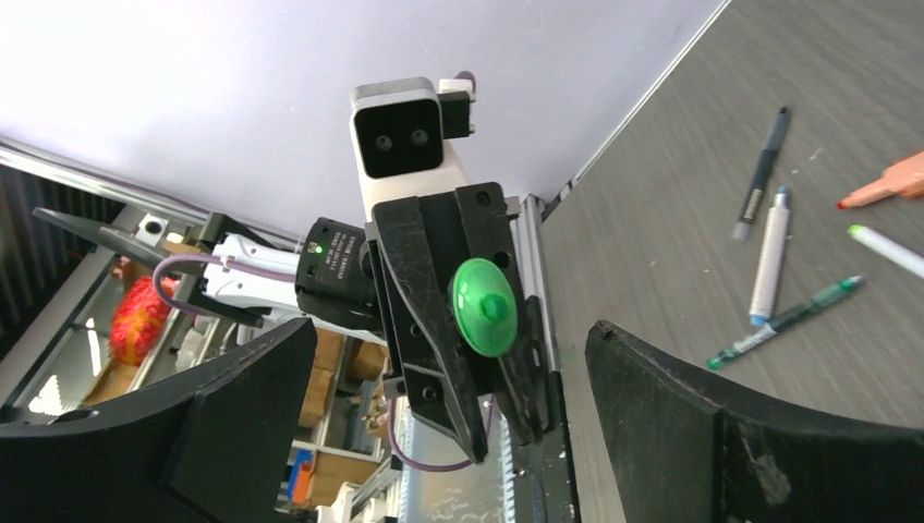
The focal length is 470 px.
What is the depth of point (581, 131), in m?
0.72
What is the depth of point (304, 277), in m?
0.30
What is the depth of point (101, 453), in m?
0.06
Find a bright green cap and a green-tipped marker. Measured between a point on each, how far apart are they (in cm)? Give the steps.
Bright green cap: pixel (483, 293), depth ≈ 14.5 cm
Green-tipped marker: pixel (841, 289), depth ≈ 30.4 cm
Gap in the image plane ≈ 24.4 cm
Depth gap = 30.4 − 14.5 = 15.9 cm
Total distance = √(gap in the image plane² + depth gap²) = √(24.4² + 15.9²) = 29.1 cm
